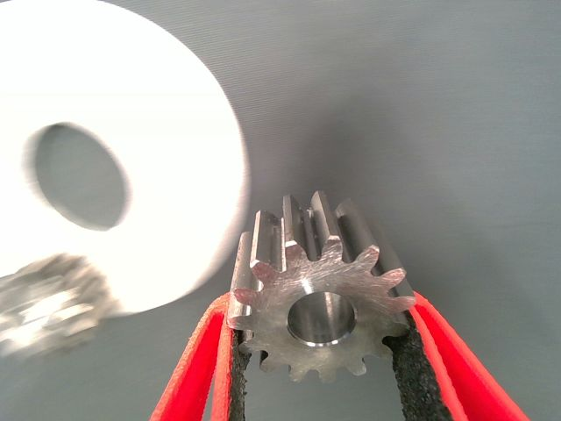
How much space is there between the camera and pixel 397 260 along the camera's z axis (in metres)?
0.07

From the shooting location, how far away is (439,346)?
70mm

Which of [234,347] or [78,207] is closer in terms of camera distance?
[234,347]

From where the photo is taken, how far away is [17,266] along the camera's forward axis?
15.8cm

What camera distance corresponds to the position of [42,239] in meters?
0.15

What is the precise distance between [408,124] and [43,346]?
0.18m

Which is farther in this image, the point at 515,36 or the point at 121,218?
the point at 121,218

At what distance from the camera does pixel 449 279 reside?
0.17 m

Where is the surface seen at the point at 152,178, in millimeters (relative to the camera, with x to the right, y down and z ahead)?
(-56, -16, 144)

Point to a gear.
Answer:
[320, 293]

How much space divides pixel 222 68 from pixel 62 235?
0.10 m

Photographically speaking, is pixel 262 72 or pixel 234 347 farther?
pixel 262 72

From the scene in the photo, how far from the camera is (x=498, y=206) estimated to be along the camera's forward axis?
15.2 cm

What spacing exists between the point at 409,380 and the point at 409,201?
9.4 cm

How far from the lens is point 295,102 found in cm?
13.7

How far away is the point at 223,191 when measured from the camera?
143 millimetres

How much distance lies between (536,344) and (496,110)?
128 mm

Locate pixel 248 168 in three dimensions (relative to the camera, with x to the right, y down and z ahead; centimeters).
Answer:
(-1.5, -2.1, 14.6)
